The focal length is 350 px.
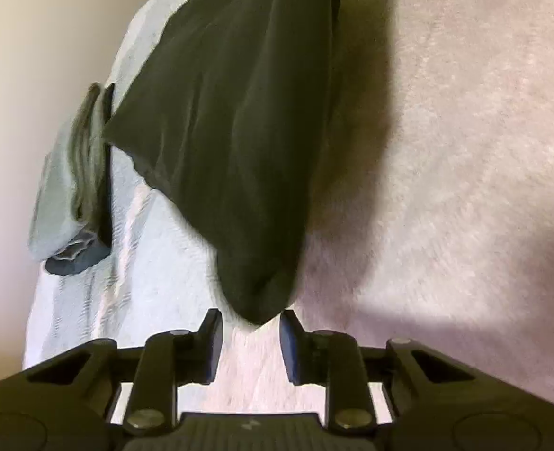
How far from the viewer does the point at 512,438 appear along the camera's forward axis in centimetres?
4.8

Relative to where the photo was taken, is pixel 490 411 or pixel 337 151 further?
pixel 337 151

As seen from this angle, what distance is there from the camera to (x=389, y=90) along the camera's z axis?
0.164 meters

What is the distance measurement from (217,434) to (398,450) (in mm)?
34

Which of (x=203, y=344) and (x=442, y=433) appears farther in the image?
(x=203, y=344)

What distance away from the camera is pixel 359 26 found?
18.6cm

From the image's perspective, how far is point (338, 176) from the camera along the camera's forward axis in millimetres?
178

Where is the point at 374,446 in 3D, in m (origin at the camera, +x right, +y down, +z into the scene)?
(0.019, 0.040, 0.055)

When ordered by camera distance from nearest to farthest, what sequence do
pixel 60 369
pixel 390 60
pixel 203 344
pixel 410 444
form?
pixel 410 444, pixel 60 369, pixel 203 344, pixel 390 60

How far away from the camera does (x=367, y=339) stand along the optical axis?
146mm

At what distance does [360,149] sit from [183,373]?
0.428ft

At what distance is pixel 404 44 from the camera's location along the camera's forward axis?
0.161 metres

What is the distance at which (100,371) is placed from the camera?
2.94 inches

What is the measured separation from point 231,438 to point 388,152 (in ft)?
0.457

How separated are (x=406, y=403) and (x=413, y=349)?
0.018 m

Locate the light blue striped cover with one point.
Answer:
[145, 264]

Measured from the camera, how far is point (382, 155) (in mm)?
161

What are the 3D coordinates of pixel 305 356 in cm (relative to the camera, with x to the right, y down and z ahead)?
(0.9, 3.8, 9.8)

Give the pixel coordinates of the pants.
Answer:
[241,130]
